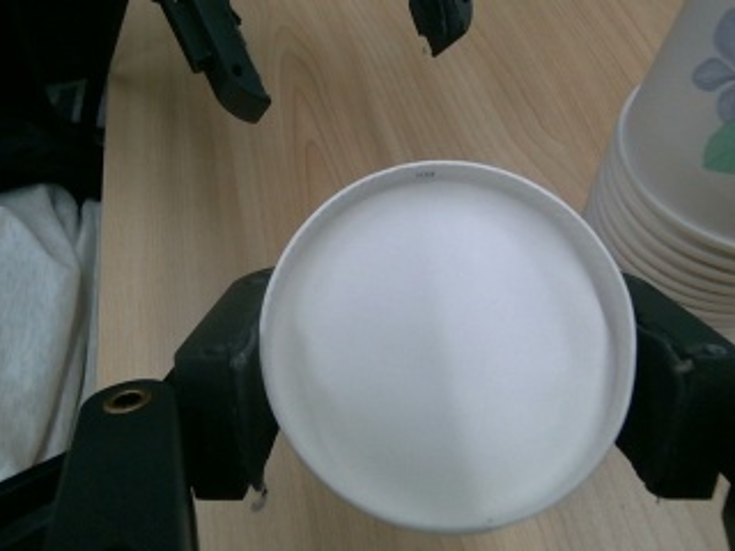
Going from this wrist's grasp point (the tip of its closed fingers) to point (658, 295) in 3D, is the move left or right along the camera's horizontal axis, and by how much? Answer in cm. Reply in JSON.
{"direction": "right", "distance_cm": 3.5}

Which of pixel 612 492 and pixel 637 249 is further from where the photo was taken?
pixel 612 492

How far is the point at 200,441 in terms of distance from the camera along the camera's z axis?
72mm

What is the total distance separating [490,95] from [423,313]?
247 millimetres

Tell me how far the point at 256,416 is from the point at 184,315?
188 millimetres

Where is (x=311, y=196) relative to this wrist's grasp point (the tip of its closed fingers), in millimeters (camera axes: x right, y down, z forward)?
(-45, -49, 161)

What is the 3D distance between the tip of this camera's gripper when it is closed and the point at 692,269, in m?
0.072

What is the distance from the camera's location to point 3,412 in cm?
20.3

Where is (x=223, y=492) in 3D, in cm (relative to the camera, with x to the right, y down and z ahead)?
(-2.1, 3.2, 7.4)

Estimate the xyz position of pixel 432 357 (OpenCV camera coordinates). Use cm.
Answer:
(1.0, 1.3, 7.8)

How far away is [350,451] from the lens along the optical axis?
2.97 inches

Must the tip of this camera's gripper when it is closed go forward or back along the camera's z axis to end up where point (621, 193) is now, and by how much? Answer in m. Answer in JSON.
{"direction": "forward", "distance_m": 0.024}

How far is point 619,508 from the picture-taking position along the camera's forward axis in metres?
0.178

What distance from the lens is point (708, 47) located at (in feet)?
0.320

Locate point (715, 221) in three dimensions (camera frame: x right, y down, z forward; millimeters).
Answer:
(81, -13, 111)

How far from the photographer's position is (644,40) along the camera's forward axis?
11.56 inches

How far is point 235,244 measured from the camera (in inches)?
10.46

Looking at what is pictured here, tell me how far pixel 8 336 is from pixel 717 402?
25.9cm

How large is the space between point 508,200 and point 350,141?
22.2cm

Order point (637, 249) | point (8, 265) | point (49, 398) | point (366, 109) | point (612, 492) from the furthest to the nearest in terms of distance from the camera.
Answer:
point (366, 109)
point (8, 265)
point (49, 398)
point (612, 492)
point (637, 249)

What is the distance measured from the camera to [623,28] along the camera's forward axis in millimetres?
301

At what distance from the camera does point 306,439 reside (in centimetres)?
7.5

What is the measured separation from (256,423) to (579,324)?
0.171ft

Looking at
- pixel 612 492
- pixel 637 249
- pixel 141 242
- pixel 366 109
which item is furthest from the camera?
pixel 366 109

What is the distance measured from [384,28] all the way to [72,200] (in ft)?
0.751

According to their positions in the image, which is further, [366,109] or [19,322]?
[366,109]
